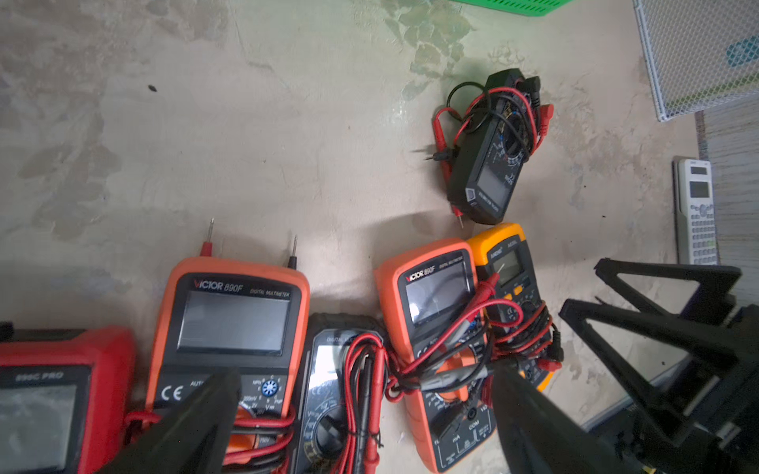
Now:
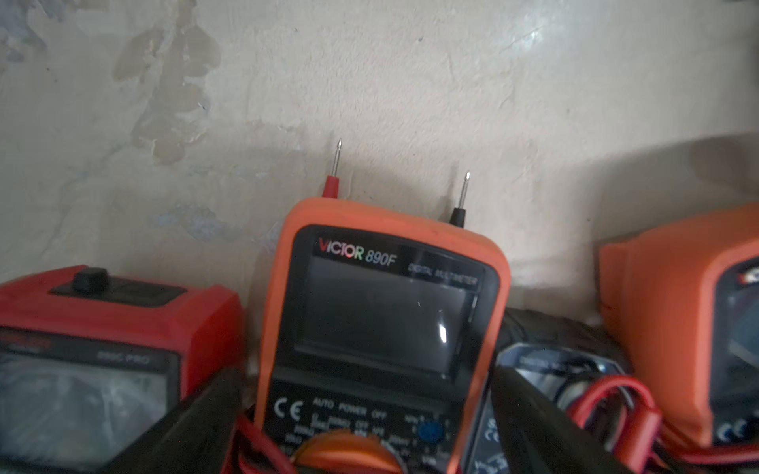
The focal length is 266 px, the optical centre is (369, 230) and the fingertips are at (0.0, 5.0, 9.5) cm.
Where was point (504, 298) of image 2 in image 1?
[305, 302]
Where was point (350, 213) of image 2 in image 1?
[215, 264]
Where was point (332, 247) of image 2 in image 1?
[202, 284]
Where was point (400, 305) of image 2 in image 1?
[246, 313]
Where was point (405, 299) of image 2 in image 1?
[248, 310]
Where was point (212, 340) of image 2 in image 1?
[112, 358]
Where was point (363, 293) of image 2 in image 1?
[222, 309]
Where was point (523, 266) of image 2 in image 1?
[337, 287]
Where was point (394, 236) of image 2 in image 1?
[242, 275]
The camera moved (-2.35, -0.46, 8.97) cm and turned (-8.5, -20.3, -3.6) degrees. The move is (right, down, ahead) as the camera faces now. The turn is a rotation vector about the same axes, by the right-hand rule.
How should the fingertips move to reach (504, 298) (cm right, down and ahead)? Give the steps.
In image 1: (305, 302)
Lens distortion: small
Without the rotation = (305, 302) rotated by (8.5, 20.3, 3.6) degrees = (398, 258)
Shift in x = 398 - 504 = -106 px
Pixels from centre = 398 - 369 = 29 px
Depth = (focal length * move right - pixels from centre * move ahead) / shift = (266 * (-2.35) - 29 * 8.97) / (-106) = (-625.1 - 260.13) / (-106) = -885.23 / (-106) = 8.4 cm
Right of the camera = (x - centre x) * depth / focal length = (504 - 369) * 8.4 / 266 = 4.3 cm
Down from the camera = (y - centre y) * depth / focal length = (298 - 230) * 8.4 / 266 = 2.1 cm
From the fingertips = (right, down, depth) - fingertips = (4.3, 2.1, 8.4) - (0.0, 5.0, 9.5) = (4.3, -2.9, -1.1) cm
Between the fingers? no
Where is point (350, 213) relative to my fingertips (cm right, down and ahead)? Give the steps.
In image 1: (215, 264)
Lens distortion: small
Without the rotation = (215, 264) rotated by (8.5, 20.3, 3.6) degrees = (323, 217)
Shift in x = 323 - 350 = -27 px
Pixels from centre = 323 - 369 = -46 px
Depth = (focal length * move right - pixels from centre * move ahead) / shift = (266 * (-2.35) - (-46) * 8.97) / (-27) = (-625.1 - (-412.62)) / (-27) = -212.48 / (-27) = 7.9 cm
Right of the camera = (x - centre x) * depth / focal length = (350 - 369) * 7.9 / 266 = -0.6 cm
Down from the camera = (y - centre y) * depth / focal length = (213 - 230) * 7.9 / 266 = -0.5 cm
From the fingertips = (right, down, depth) - fingertips = (-0.6, -0.5, 7.9) - (0.0, 5.0, 9.5) = (-0.6, -5.5, -1.6) cm
Between the fingers? no
